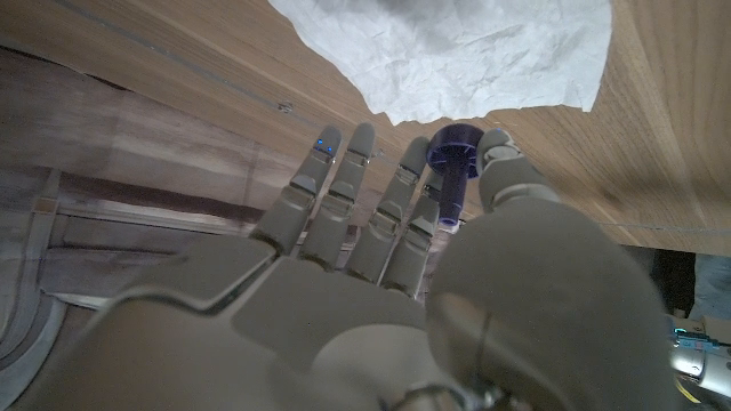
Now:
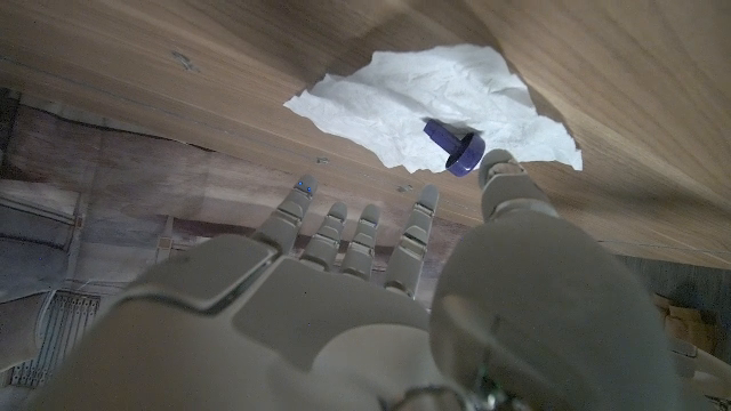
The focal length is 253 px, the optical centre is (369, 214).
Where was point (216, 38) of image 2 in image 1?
out of view
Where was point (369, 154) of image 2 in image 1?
[351, 95]
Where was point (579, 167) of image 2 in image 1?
[589, 108]
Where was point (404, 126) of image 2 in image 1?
[418, 38]
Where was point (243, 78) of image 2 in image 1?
out of view
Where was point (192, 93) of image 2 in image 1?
out of view
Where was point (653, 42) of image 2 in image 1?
out of view
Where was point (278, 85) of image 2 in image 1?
out of view
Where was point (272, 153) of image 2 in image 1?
[217, 94]
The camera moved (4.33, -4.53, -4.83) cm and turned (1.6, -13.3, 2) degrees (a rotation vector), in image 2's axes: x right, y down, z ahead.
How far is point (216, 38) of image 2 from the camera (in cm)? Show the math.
Same point in image 1: out of view, so can't triangulate
Depth ≈ 17.4 cm
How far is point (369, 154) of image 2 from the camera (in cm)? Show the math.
Same point in image 1: (351, 95)
Lens distortion: small, but non-square pixels can throw off triangulation
Depth ≈ 35.1 cm
